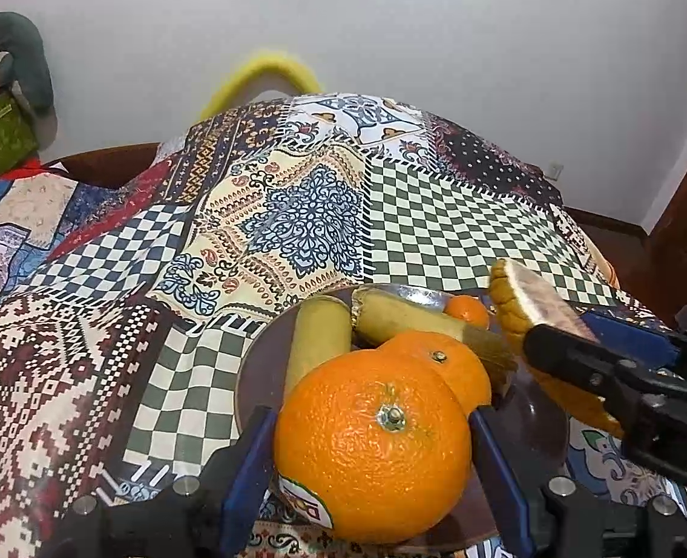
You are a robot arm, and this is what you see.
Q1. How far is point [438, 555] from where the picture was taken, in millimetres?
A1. 137 millimetres, roughly.

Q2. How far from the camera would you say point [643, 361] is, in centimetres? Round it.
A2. About 13 centimetres from the camera.

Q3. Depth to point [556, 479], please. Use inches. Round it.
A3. Around 3 inches.

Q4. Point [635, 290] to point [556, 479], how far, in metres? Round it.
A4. Just about 1.86 metres.

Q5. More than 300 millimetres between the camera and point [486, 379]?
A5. No

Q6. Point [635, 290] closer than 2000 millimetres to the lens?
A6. Yes

